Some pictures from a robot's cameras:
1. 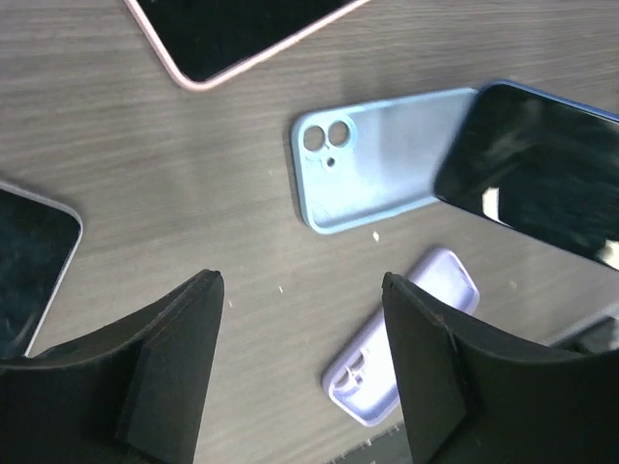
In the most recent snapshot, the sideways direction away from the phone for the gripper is right.
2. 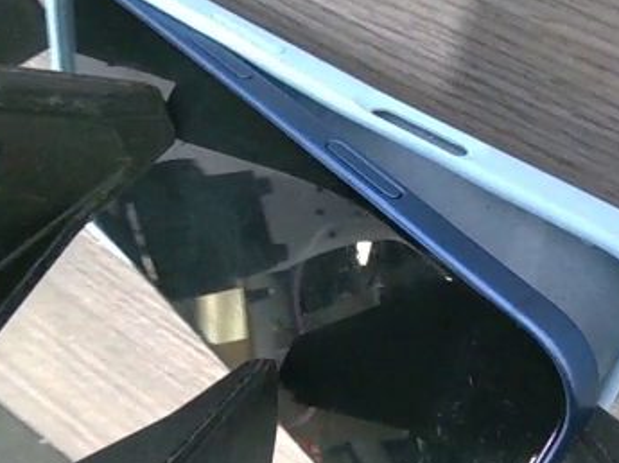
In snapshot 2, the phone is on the right.
